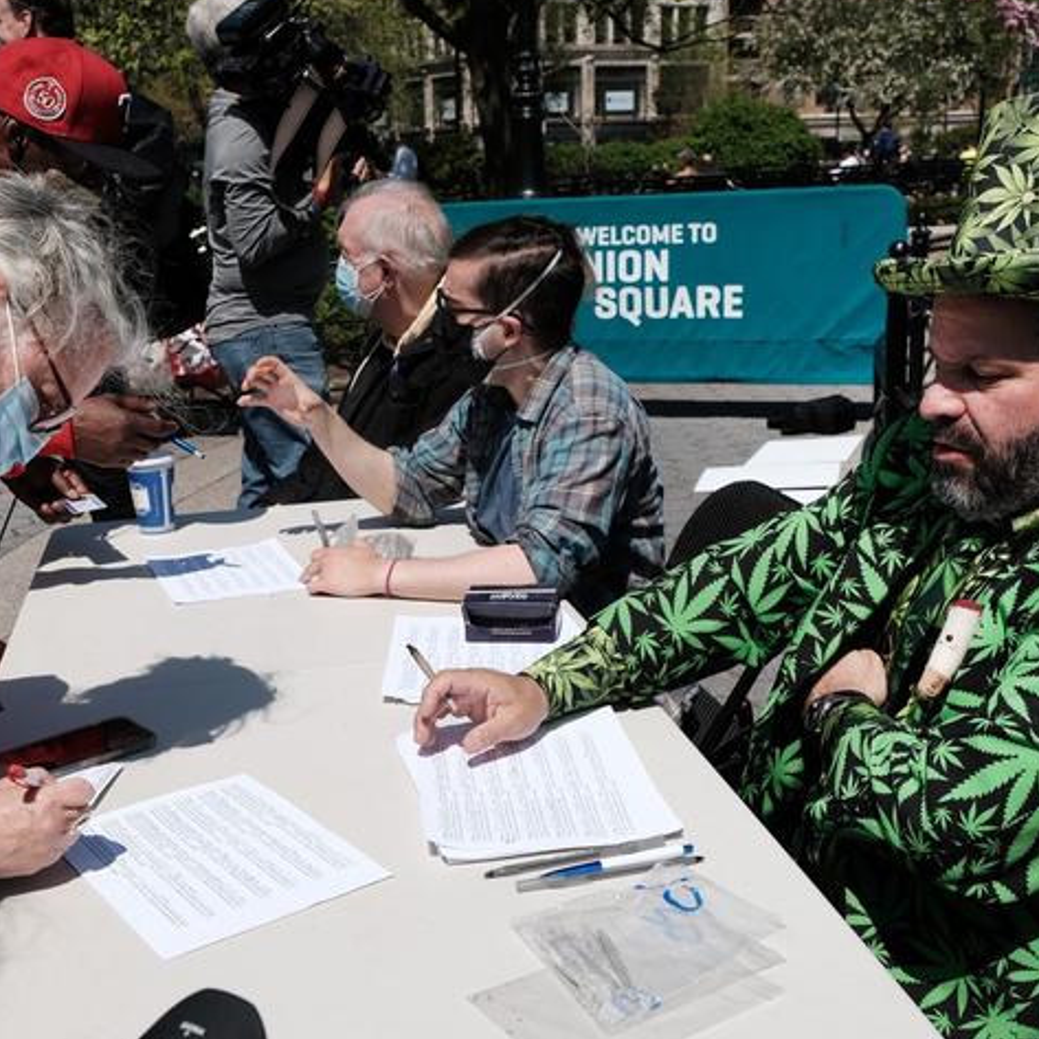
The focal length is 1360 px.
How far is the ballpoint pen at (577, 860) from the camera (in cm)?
167.9
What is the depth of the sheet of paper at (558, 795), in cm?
184.2
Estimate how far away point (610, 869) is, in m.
1.645
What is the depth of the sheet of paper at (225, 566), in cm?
293.9
